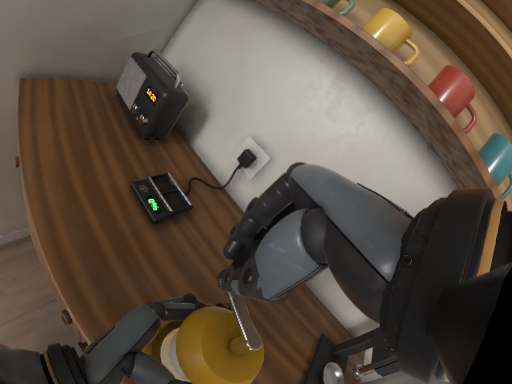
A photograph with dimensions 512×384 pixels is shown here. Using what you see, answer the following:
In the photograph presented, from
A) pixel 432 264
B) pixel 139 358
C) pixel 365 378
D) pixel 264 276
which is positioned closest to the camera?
pixel 432 264

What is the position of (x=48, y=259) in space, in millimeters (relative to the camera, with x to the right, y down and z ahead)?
(-289, 94, 199)

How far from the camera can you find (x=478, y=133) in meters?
0.289

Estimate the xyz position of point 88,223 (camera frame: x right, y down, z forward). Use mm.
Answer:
(-272, 51, 283)

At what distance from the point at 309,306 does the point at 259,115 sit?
506mm

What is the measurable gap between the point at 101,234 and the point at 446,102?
58.4cm

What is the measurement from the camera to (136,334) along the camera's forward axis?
5.26 inches

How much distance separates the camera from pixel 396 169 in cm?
41.2

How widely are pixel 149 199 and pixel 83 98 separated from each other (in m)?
0.384

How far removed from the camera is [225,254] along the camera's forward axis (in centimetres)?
17.0

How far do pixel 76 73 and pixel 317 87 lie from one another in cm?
71.0

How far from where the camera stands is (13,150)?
41.1 centimetres

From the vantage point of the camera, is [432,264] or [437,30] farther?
[437,30]

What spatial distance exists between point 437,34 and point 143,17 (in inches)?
31.38

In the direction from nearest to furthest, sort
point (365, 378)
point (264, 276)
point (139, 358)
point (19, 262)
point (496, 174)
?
point (264, 276)
point (139, 358)
point (496, 174)
point (365, 378)
point (19, 262)

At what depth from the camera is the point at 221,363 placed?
144 mm

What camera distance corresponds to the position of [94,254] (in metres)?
0.261

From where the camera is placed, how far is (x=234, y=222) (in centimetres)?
54.5

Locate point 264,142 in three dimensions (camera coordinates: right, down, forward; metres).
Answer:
(0.021, -0.124, 0.541)

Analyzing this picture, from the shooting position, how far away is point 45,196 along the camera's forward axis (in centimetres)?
24.3

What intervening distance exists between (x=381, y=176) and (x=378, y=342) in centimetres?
35.2

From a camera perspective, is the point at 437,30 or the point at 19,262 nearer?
the point at 437,30

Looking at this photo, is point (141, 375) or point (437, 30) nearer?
point (141, 375)
